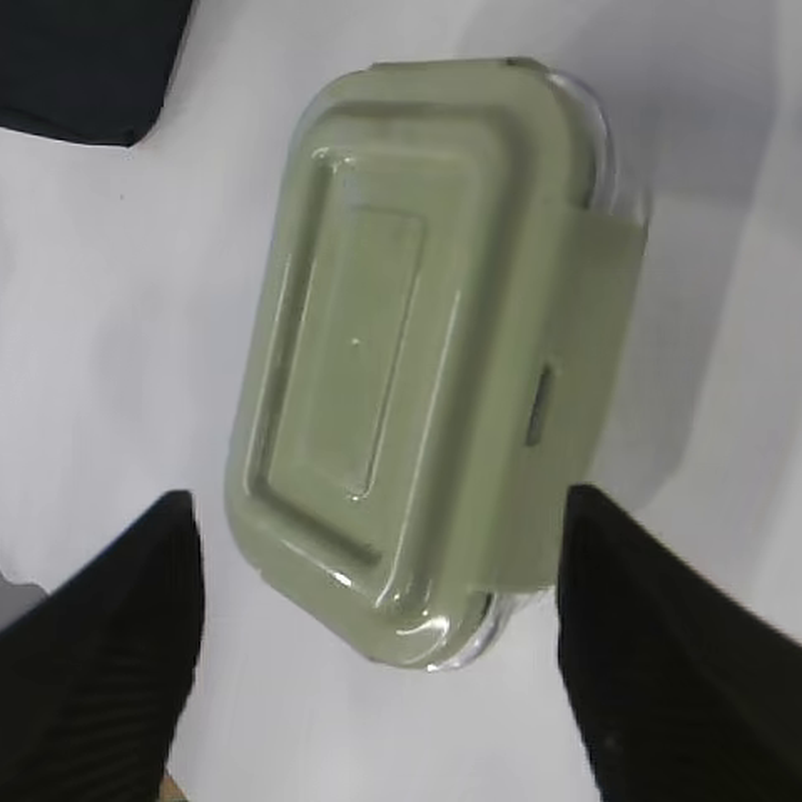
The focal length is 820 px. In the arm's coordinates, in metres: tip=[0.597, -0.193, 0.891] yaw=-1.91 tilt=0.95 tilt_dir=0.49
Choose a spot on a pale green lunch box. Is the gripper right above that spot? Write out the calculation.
Pale green lunch box: at (453, 268)
Going straight down, the gripper lands at: (693, 521)
Gap right in the image ~ -0.025 m
Gap up in the image ~ 0.057 m
Image right, in the arm's axes = (cos(yaw), sin(yaw)) = (cos(-1.91), sin(-1.91)) = (-0.333, -0.943)
Image up, in the arm's axes = (-sin(yaw), cos(yaw)) = (0.943, -0.333)
Move = gap right * image right + gap up * image up = -0.025 * (-0.333, -0.943) + 0.057 * (0.943, -0.333) = (0.062, 0.005) m
New position = tip + move = (0.597, -0.193) + (0.062, 0.005) = (0.659, -0.188) m
Distance to move = sqrt(0.062**2 + 0.005**2) = 0.062 m
Lined up (within 0.02 m)? 0.062 >= 0.02, so no
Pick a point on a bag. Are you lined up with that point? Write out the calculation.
Bag: at (74, 71)
Going straight down, the gripper lands at: (693, 521)
Gap right in the image ~ -0.264 m
Gap up in the image ~ 0.204 m
Image right, in the arm's axes = (cos(yaw), sin(yaw)) = (cos(-1.91), sin(-1.91)) = (-0.333, -0.943)
Image up, in the arm's axes = (-sin(yaw), cos(yaw)) = (0.943, -0.333)
Move = gap right * image right + gap up * image up = -0.264 * (-0.333, -0.943) + 0.204 * (0.943, -0.333) = (0.280, 0.181) m
New position = tip + move = (0.597, -0.193) + (0.280, 0.181) = (0.877, -0.012) m
Distance to move = sqrt(0.280**2 + 0.181**2) = 0.333 m
Lined up (within 0.02 m)? 0.333 >= 0.02, so no
